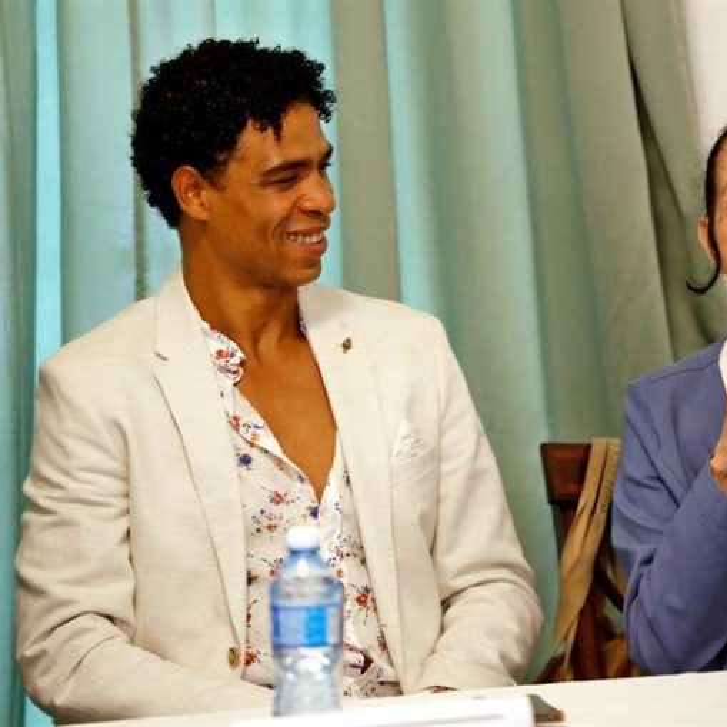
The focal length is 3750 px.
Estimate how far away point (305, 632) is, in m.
3.641
